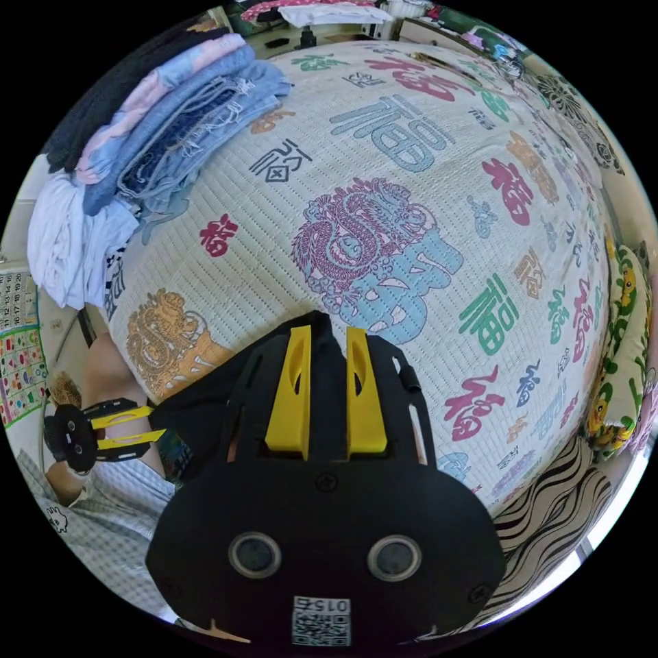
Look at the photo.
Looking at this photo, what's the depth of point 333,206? Approximately 6.8 inches.
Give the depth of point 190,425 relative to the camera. Approximately 8.0 inches.
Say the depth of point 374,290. Approximately 7.4 inches.
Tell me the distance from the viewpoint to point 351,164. Approximately 6.4 inches.
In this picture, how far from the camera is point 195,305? Approximately 7.5 inches.
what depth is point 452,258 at Approximately 7.1 inches.
